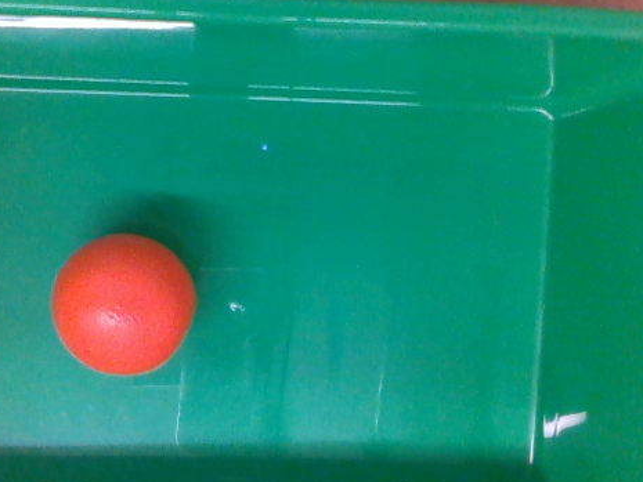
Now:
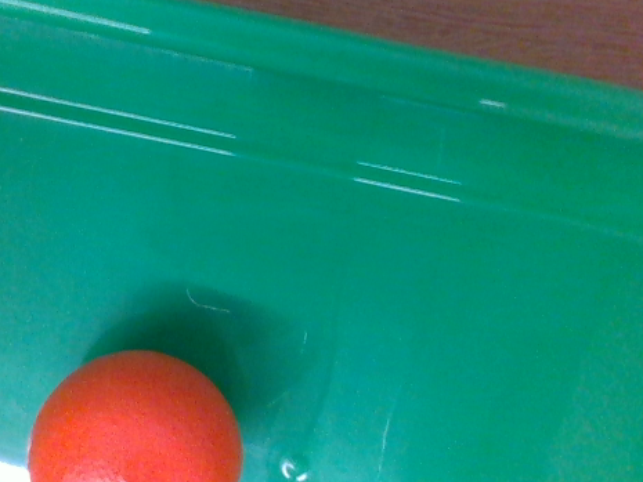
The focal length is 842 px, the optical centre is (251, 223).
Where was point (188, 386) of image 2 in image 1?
[151, 248]
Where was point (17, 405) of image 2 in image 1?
[40, 294]
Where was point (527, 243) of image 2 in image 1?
[370, 121]
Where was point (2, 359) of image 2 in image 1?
[24, 264]
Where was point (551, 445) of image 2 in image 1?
[411, 257]
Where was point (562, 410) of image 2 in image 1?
[414, 232]
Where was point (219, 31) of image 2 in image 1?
[117, 5]
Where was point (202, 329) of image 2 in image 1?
[159, 219]
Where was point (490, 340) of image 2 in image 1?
[357, 192]
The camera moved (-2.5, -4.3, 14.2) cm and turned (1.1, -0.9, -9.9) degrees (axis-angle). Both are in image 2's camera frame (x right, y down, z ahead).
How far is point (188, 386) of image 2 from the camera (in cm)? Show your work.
Match in image 1: (151, 248)
Lens distortion: small
Corrected for the turn = (151, 248) rotated by (-1.1, 0.9, 9.9) degrees = (160, 248)
Parallax in y = 248 − 386 = -138 px
Pixels from centre = 248 − 223 = 25 px
Depth = (focal length × move down − pixels from centre × move ahead) ÷ parallax = (842 × (-4.3) − 25 × 14.2) ÷ (-138) = (-3620.6 − 355) ÷ (-138) = -3975.6 ÷ (-138) = 28.8 cm
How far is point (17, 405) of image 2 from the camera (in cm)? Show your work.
Match in image 1: (40, 294)
Lens distortion: small
Corrected for the turn = (40, 294) rotated by (-1.1, 0.9, 9.9) degrees = (43, 274)
Parallax in y = 274 − 405 = -131 px
Pixels from centre = 274 − 223 = 51 px
Depth = (focal length × move down − pixels from centre × move ahead) ÷ parallax = (842 × (-4.3) − 51 × 14.2) ÷ (-131) = (-3620.6 − 724.2) ÷ (-131) = -4344.8 ÷ (-131) = 33.2 cm
